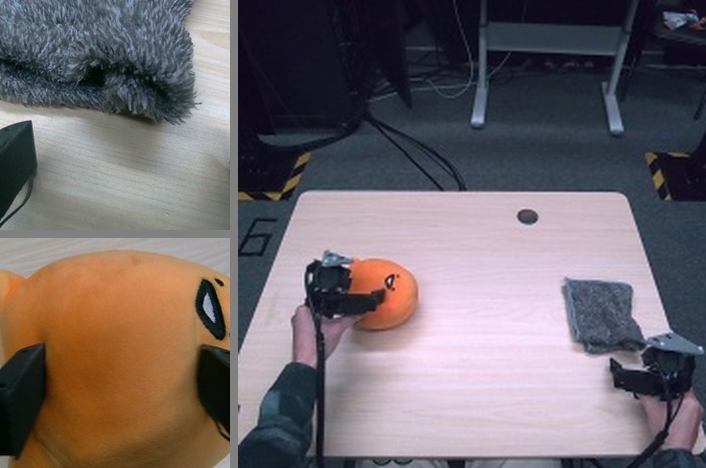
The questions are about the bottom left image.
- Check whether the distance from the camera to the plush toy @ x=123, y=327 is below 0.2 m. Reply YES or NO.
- YES.
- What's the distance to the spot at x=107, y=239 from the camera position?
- 0.251 m.
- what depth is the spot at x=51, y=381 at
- 0.095 m.
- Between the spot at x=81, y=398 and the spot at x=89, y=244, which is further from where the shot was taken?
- The spot at x=89, y=244.
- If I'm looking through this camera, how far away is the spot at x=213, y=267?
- 0.254 m.
